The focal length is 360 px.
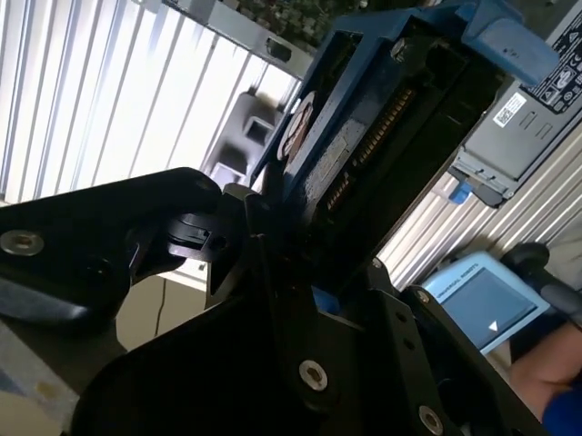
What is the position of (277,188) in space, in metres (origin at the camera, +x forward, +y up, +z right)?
(0.148, 0.011, -0.005)

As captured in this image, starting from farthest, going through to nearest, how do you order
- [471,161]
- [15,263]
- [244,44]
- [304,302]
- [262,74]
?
[262,74] > [471,161] > [244,44] > [304,302] > [15,263]

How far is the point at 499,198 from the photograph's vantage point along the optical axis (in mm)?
326

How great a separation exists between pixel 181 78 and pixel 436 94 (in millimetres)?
381

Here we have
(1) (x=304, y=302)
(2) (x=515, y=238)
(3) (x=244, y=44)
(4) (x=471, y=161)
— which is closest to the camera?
(1) (x=304, y=302)

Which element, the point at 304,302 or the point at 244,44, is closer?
the point at 304,302

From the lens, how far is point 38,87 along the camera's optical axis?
0.411 meters

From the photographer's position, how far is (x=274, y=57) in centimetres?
25.3

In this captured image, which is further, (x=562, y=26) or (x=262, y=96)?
(x=262, y=96)

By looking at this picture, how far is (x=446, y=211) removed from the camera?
520mm

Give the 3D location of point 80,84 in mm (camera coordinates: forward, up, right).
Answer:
(411, 152, -241)

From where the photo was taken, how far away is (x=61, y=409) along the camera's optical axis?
58mm

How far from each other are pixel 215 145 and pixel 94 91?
0.493ft

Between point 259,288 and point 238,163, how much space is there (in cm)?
38.1

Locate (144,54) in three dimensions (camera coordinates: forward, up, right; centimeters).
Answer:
(39.7, 18.0, -16.1)

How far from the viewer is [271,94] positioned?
1.400 feet

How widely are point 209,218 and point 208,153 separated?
37.6cm

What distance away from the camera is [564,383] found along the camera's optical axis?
0.729 meters

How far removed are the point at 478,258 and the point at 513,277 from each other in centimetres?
7.7

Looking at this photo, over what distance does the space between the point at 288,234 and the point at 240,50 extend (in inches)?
13.62

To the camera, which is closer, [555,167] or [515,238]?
[555,167]

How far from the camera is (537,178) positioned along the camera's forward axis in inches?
19.77

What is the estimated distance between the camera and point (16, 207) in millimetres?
72
